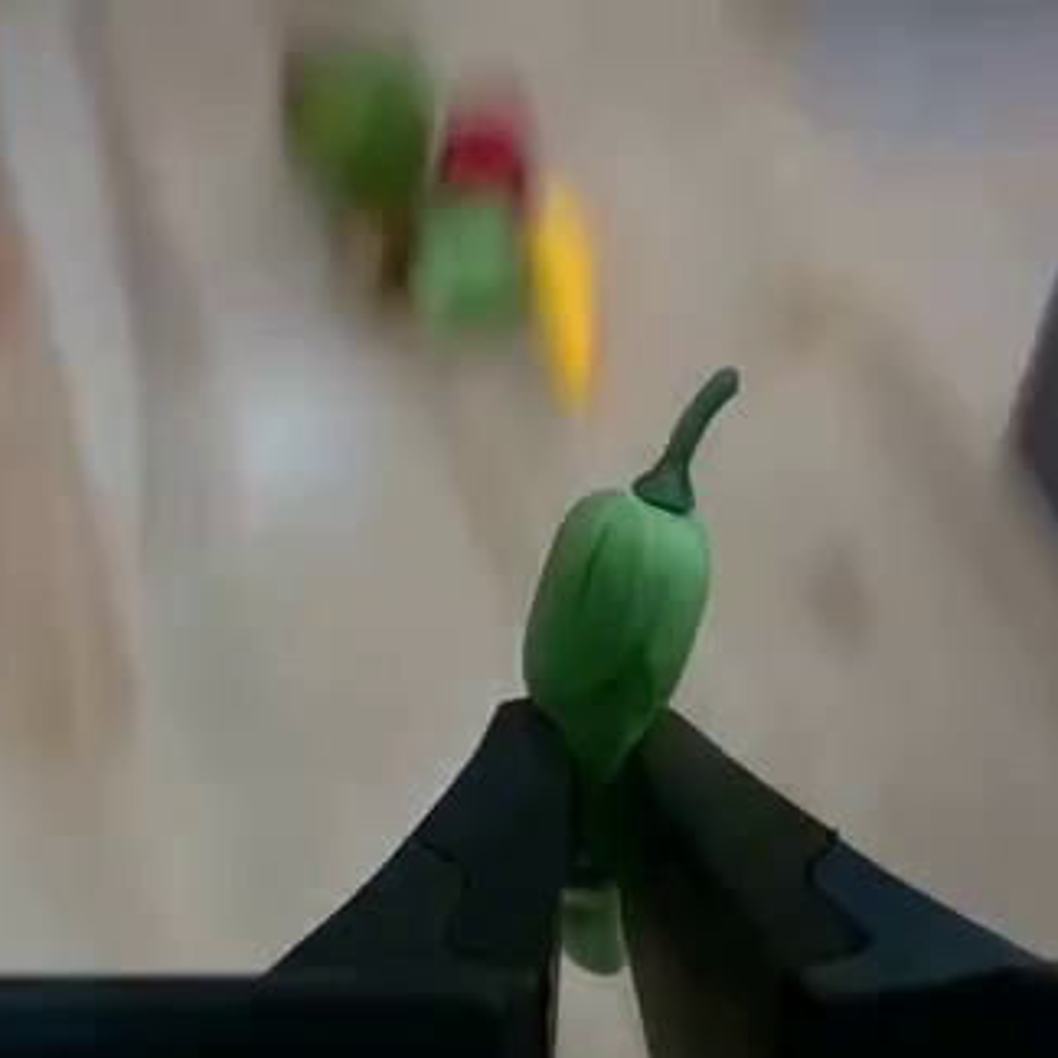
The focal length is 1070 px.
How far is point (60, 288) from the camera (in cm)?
32.5
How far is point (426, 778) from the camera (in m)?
0.252
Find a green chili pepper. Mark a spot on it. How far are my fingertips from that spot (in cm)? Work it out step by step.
Where the fingertips would meet: pixel (610, 761), depth ~ 10.9 cm
Green chili pepper: pixel (625, 569), depth ~ 9.7 cm
Ahead = object depth - fingertip depth = 9.7 - 10.9 = -1.2 cm
Right of the fingertips ~ 0.0 cm
Down from the fingertips ~ -1.9 cm
Distance = sqrt(ahead**2 + right**2 + down**2) = sqrt((-1.2)**2 + 0.0**2 + (-1.9)**2) = 2.2 cm
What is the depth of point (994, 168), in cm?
30.3
